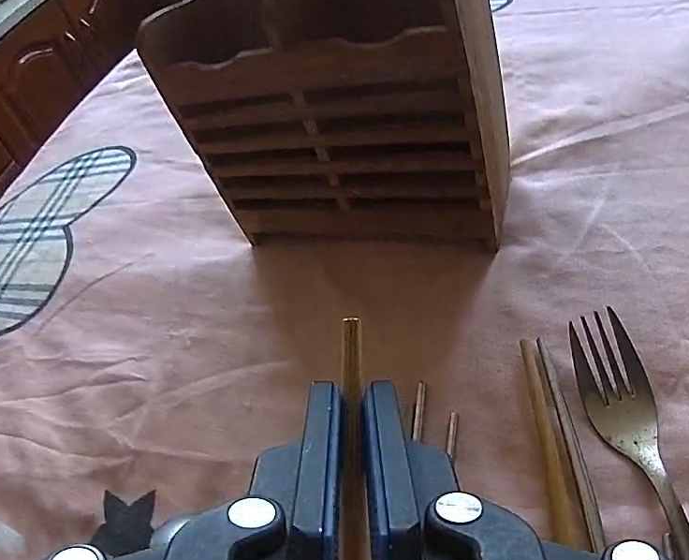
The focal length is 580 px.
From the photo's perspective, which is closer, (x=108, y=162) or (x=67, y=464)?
(x=67, y=464)

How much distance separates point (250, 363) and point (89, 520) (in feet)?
0.338

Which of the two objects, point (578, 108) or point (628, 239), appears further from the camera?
point (578, 108)

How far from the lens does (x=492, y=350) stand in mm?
220

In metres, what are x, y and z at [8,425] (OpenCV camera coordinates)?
(-0.180, 0.081, 0.266)

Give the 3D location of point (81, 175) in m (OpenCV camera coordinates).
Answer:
(-0.211, -0.082, 0.423)

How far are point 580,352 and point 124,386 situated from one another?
206 mm

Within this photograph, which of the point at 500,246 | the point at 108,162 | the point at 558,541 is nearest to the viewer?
the point at 558,541

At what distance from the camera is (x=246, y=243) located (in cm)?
31.0

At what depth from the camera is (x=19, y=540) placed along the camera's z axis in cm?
22.0

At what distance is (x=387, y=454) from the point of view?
86 millimetres

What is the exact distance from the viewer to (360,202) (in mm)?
260

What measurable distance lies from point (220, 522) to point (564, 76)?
33.1 centimetres

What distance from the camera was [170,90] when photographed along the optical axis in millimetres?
235

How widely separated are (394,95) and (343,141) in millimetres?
34

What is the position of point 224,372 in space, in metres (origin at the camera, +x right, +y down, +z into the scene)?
(-0.054, 0.042, 0.253)

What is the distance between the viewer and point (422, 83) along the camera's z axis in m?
0.199

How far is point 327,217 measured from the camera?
0.896ft

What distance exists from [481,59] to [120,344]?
0.727ft

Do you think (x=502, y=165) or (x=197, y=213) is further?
(x=197, y=213)

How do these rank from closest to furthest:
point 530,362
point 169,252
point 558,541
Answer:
point 558,541 < point 530,362 < point 169,252

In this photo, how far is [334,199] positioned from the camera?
0.873ft

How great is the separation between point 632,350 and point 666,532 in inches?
2.84
